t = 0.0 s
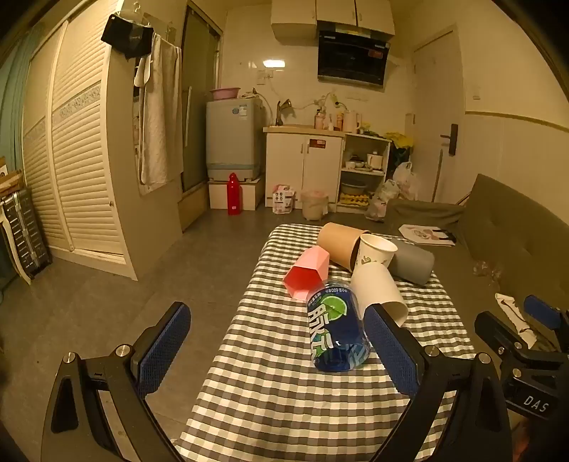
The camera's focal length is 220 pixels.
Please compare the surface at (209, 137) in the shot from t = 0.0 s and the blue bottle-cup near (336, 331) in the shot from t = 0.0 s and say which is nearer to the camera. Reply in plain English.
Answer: The blue bottle-cup near (336, 331) in the shot from t = 0.0 s is nearer.
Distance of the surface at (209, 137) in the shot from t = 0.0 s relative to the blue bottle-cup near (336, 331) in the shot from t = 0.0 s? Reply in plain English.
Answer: Close to 7 feet.
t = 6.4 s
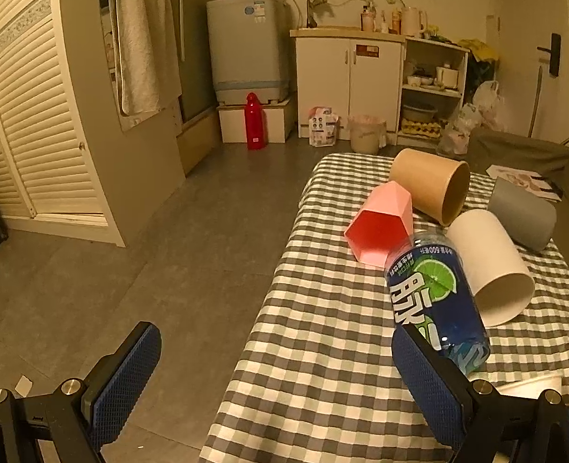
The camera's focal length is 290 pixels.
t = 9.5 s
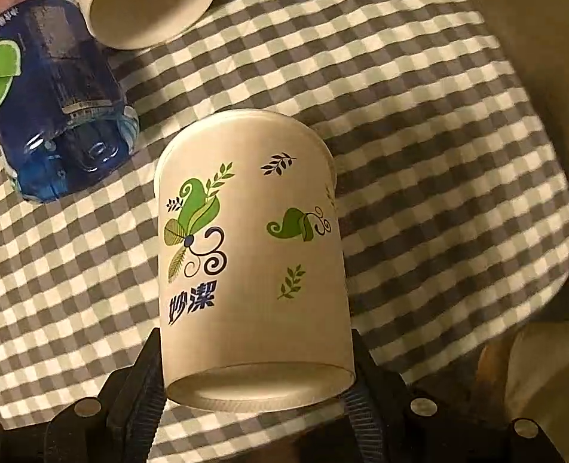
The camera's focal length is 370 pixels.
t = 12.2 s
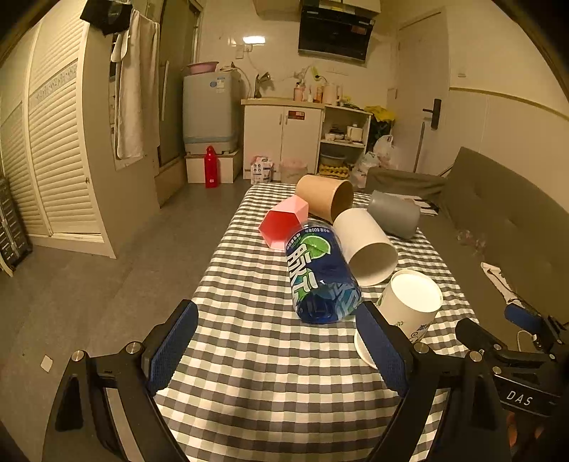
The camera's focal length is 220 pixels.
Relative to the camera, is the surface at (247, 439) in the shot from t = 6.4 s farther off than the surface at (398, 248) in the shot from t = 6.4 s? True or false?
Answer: False.
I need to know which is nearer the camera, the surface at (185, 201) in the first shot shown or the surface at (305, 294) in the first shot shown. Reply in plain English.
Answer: The surface at (305, 294) in the first shot shown is the nearer one.
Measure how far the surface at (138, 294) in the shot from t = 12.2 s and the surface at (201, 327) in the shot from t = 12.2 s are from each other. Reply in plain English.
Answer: About 3 feet apart.
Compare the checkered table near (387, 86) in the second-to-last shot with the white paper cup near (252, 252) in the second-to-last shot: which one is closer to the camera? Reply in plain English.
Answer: Pretty sure it's the white paper cup.
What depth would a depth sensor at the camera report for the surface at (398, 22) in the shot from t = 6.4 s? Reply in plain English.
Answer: Looks like 5 feet.
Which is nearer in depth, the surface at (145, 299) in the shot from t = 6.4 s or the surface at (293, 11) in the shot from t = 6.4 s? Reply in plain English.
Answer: The surface at (145, 299) in the shot from t = 6.4 s.
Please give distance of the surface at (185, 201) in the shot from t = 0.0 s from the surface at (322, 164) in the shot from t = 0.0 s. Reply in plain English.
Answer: Looks like 4 feet.
